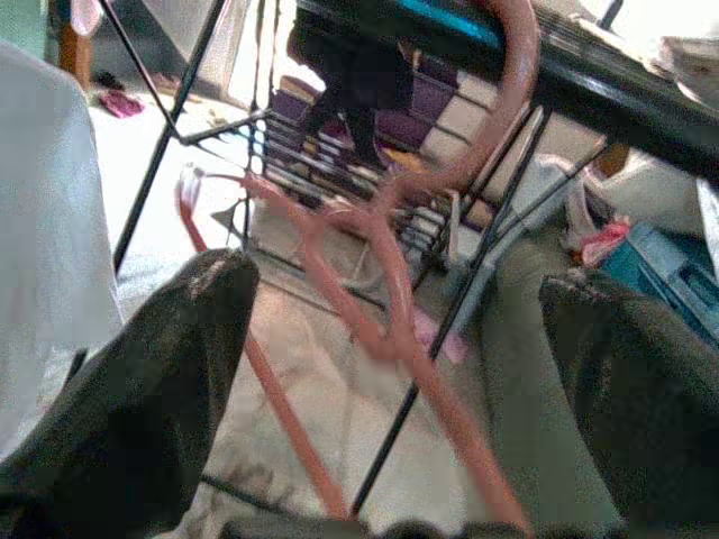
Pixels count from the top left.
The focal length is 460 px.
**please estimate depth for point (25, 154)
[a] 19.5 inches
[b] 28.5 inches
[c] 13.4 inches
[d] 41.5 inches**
c

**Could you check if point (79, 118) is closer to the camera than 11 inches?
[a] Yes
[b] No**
b

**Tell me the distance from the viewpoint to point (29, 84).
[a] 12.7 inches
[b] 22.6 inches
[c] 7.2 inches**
a

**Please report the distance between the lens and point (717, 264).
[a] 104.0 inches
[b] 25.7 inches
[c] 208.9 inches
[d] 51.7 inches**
b

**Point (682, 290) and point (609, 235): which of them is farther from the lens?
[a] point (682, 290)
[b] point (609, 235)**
b

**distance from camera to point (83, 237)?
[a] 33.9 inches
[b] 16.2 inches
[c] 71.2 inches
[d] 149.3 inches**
b

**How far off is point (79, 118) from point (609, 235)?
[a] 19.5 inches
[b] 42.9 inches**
b

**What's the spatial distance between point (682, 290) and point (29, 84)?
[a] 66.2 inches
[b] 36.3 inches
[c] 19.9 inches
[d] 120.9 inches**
b

